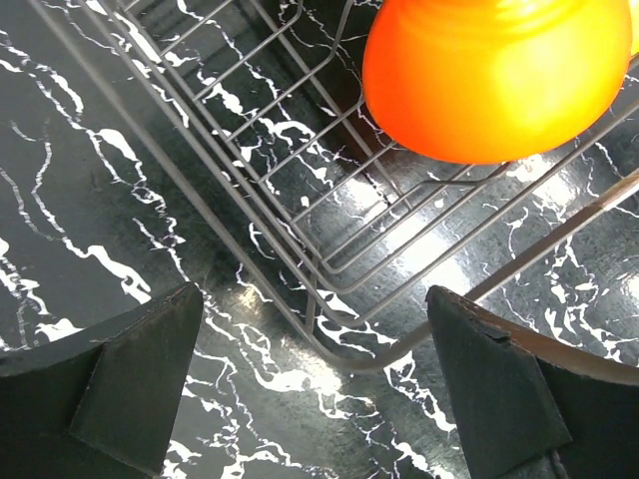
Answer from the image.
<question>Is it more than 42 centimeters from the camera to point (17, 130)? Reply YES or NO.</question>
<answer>NO</answer>
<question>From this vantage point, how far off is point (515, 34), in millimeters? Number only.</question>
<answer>136</answer>
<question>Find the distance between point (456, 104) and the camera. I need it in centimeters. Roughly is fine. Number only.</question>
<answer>15</answer>
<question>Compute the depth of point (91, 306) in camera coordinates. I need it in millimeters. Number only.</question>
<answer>247</answer>
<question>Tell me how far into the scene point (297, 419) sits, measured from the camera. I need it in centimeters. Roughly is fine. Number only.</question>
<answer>27</answer>
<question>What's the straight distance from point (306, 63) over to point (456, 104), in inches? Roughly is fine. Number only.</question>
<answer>5</answer>
